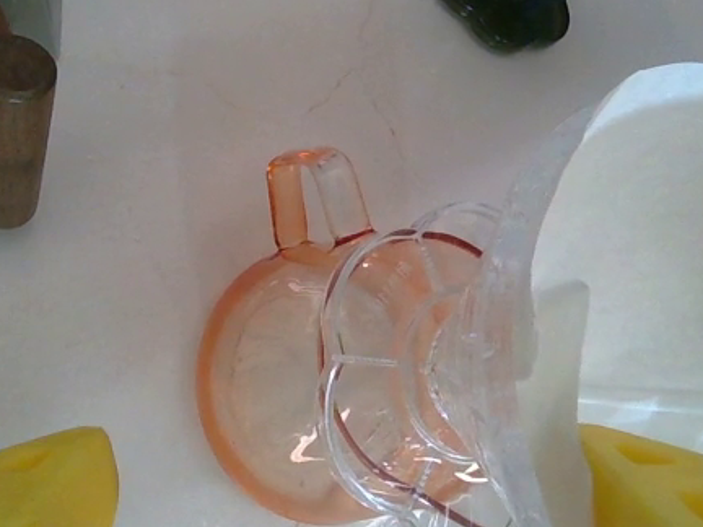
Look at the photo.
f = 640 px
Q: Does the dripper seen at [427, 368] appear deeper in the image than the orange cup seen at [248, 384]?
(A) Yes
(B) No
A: (B) No
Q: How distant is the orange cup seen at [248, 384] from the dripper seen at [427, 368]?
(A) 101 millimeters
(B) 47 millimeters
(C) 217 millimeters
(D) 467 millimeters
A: (A) 101 millimeters
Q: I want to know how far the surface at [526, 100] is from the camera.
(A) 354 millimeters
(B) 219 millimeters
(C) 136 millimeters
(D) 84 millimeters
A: (A) 354 millimeters
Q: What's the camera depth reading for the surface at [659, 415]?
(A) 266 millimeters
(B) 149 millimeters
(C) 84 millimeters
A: (B) 149 millimeters
